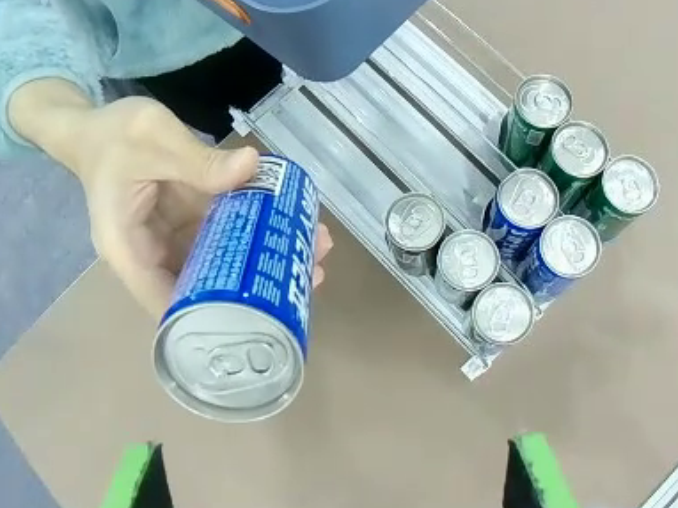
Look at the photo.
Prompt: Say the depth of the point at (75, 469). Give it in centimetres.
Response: 64.9 centimetres.

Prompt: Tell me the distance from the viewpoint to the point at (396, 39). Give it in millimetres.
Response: 699 millimetres.

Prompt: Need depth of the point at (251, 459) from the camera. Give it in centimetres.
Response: 63.1 centimetres.

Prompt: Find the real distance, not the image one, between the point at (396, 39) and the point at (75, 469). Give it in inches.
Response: 23.9 inches.

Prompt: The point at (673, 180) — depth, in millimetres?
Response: 638 millimetres.

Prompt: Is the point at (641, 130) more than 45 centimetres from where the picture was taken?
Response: Yes.

